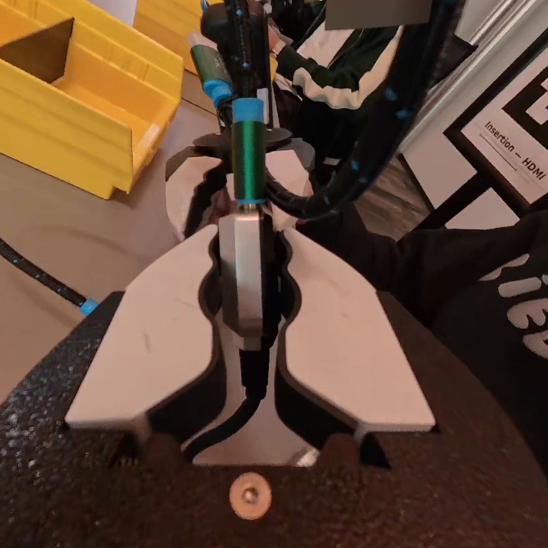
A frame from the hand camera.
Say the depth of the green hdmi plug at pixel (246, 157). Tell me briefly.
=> Approximately 10.4 centimetres.
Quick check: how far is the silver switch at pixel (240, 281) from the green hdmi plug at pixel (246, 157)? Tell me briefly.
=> That's roughly 3.8 centimetres.
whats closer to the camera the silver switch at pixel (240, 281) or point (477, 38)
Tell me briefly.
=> Looks like the silver switch at pixel (240, 281).
